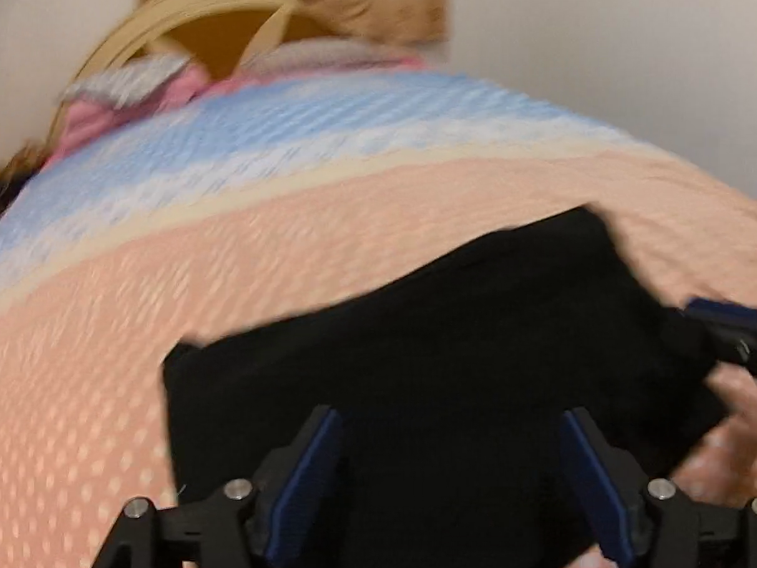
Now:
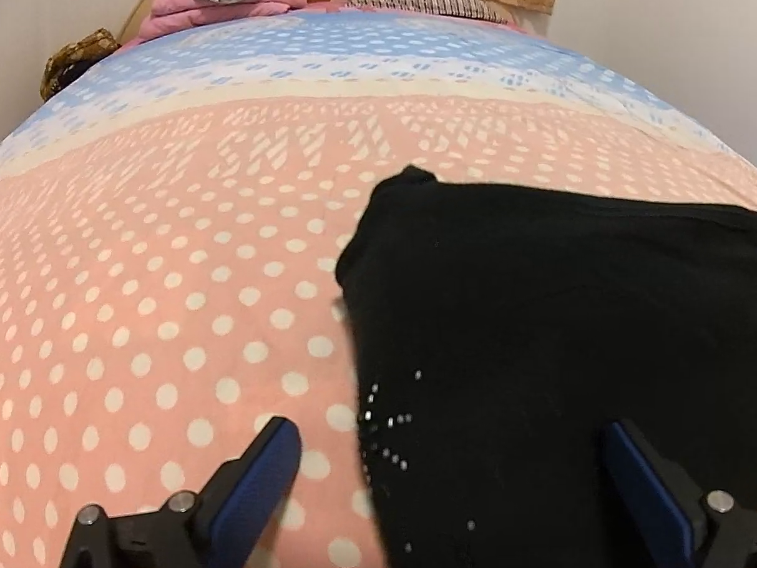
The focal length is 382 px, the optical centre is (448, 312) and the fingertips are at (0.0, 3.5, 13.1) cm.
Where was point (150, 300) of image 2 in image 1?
[85, 445]
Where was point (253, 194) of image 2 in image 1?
[140, 345]
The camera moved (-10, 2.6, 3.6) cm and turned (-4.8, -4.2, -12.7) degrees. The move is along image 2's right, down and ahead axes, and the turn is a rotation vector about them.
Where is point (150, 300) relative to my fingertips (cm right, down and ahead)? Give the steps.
In image 1: (85, 445)
Lens distortion: too large to triangulate
Depth: about 13.6 cm
Right of the camera: about -13.7 cm
Down from the camera: about -0.6 cm
From the fingertips = (right, down, depth) - fingertips = (-13.7, -0.6, 13.6) - (0.0, 3.5, 13.1) = (-13.7, -4.1, 0.5) cm
Between the fingers? no
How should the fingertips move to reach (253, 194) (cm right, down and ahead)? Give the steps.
In image 1: (140, 345)
Lens distortion: too large to triangulate
Depth: about 19.8 cm
Right of the camera: about -11.6 cm
Down from the camera: about -7.0 cm
From the fingertips = (right, down, depth) - fingertips = (-11.6, -7.0, 19.8) - (0.0, 3.5, 13.1) = (-11.6, -10.5, 6.7) cm
Between the fingers? no
